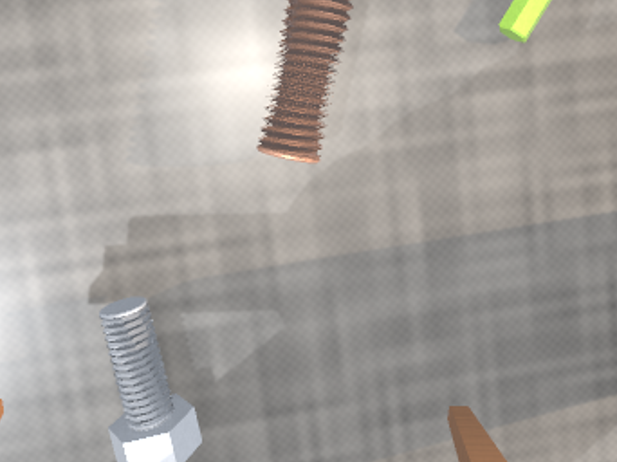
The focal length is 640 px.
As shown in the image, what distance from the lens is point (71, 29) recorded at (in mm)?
150

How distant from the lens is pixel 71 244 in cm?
16.3

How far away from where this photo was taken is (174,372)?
17.4 cm

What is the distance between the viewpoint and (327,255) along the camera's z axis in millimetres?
171

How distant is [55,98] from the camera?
153 millimetres

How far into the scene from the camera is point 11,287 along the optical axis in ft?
0.536

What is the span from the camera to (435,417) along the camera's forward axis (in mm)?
186
